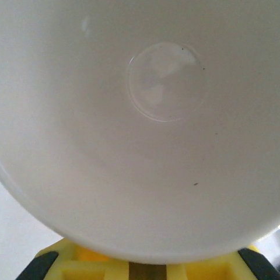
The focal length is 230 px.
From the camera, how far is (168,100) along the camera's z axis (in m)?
0.123

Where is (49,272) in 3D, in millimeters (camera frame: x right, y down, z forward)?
(-22, 32, 55)

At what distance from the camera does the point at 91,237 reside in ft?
0.176

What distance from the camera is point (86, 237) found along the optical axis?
0.174 feet

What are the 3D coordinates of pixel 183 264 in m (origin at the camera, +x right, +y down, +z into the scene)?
(0.011, 0.031, 0.057)

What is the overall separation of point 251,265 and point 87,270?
0.133ft

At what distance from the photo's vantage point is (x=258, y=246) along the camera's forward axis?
0.415 metres

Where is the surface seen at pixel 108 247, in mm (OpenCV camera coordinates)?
(-7, 24, 52)

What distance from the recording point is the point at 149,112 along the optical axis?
124 mm

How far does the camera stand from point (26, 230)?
26.8cm

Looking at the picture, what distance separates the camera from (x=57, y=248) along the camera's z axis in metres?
0.065

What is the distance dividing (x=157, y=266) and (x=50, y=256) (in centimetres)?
2.9

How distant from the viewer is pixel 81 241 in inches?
2.07

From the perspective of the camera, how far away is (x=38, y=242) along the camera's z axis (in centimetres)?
27.0
